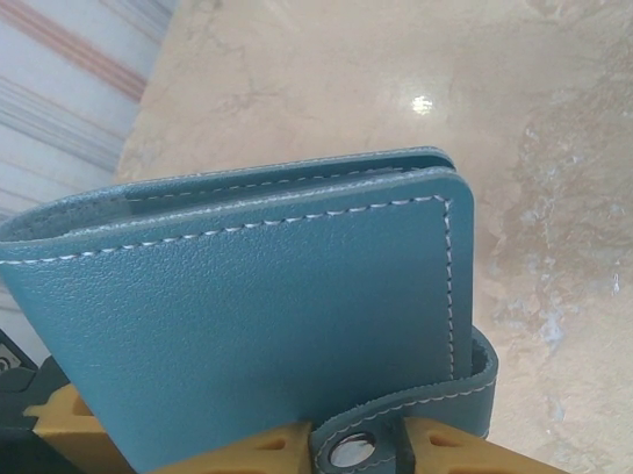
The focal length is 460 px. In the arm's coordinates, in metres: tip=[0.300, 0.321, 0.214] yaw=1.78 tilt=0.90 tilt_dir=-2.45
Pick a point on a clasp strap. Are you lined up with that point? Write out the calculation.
Clasp strap: pixel (371, 446)
Spot straight below the gripper: (359, 441)
Offset right in the picture ~ 0.004 m
Offset up in the picture ~ -0.002 m
Picture right, in the arm's axes = (cos(yaw), sin(yaw)) = (cos(1.78), sin(1.78)) = (-0.208, 0.978)
Picture up, in the arm's axes = (-sin(yaw), cos(yaw)) = (-0.978, -0.208)
Move = offset right * picture right + offset up * picture up = 0.004 * (-0.208, 0.978) + (-0.002) * (-0.978, -0.208) = (0.001, 0.004) m
Goal = tip + move = (0.300, 0.321) + (0.001, 0.004) = (0.301, 0.325) m
Length of the move = sqrt(0.001**2 + 0.004**2) = 0.004 m
Lined up (within 0.02 m)? 0.004 < 0.02, so yes
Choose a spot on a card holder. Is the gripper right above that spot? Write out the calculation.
Card holder: pixel (256, 315)
Spot straight below the gripper: (359, 441)
Offset right in the picture ~ 0.001 m
Offset up in the picture ~ 0.019 m
Picture right, in the arm's axes = (cos(yaw), sin(yaw)) = (cos(1.78), sin(1.78)) = (-0.208, 0.978)
Picture up, in the arm's axes = (-sin(yaw), cos(yaw)) = (-0.978, -0.208)
Move = offset right * picture right + offset up * picture up = 0.001 * (-0.208, 0.978) + 0.019 * (-0.978, -0.208) = (-0.019, -0.003) m
Goal = tip + move = (0.300, 0.321) + (-0.019, -0.003) = (0.281, 0.318) m
Length of the move = sqrt((-0.019)**2 + (-0.003)**2) = 0.019 m
Lined up (within 0.02 m)? 0.019 < 0.02, so yes
